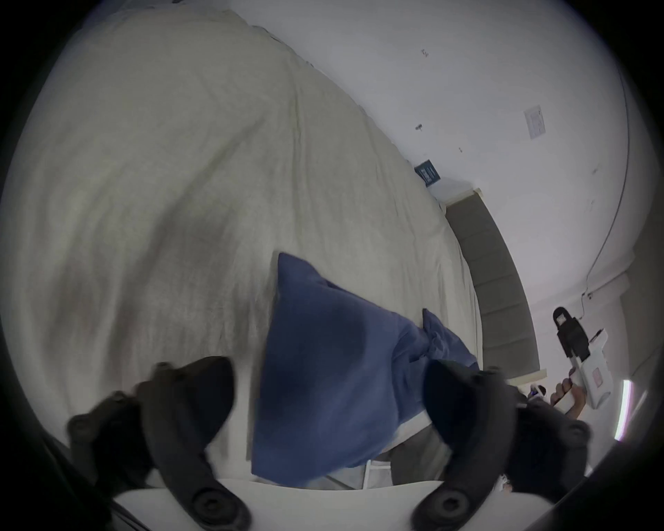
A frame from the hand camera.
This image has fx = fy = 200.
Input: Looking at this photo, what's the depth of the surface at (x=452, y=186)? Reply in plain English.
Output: Maybe 45.1 inches.
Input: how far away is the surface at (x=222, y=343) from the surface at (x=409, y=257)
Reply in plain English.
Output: That's roughly 13.8 inches.
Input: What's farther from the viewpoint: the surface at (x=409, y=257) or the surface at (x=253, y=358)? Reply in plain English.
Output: My answer is the surface at (x=409, y=257).
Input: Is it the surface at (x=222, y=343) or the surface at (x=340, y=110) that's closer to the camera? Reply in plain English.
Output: Going with the surface at (x=222, y=343).
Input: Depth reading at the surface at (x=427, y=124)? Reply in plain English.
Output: Maybe 32.5 inches.
